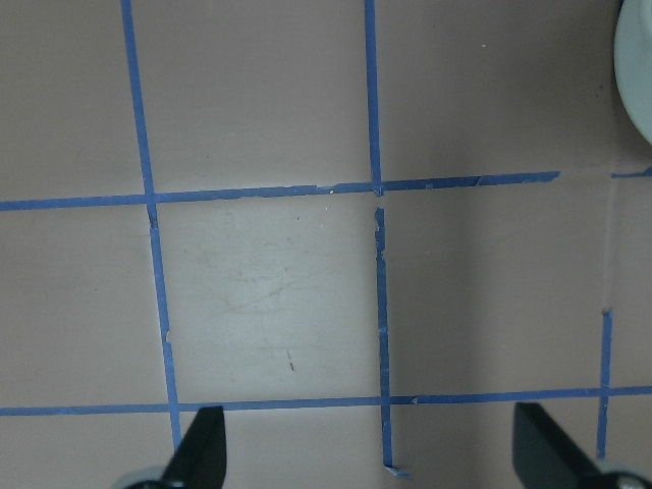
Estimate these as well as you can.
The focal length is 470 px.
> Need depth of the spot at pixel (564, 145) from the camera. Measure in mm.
476
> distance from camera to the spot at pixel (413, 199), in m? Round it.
0.49
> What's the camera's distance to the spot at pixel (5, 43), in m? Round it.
0.48
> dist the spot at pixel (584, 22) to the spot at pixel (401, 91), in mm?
185
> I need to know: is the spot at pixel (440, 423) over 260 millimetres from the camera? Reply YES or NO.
YES
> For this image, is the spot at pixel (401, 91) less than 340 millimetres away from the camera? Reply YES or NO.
NO
